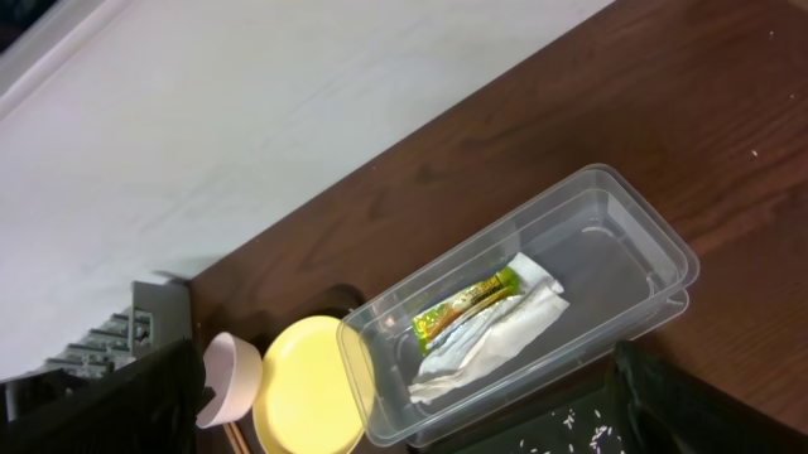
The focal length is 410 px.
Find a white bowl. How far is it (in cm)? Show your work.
Pixel: (231, 358)
Edges: (226, 422), (236, 338)
Size in pixels = sqrt((236 - 226)^2 + (422 - 338)^2) = 85 px
Actual size: about 10.2 cm
Depth = focal length * actual size / size in pixels = 410 * 10.2 / 85 = 49.2 cm
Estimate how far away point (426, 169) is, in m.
0.587
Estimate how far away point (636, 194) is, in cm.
35.8
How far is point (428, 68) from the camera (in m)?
0.547
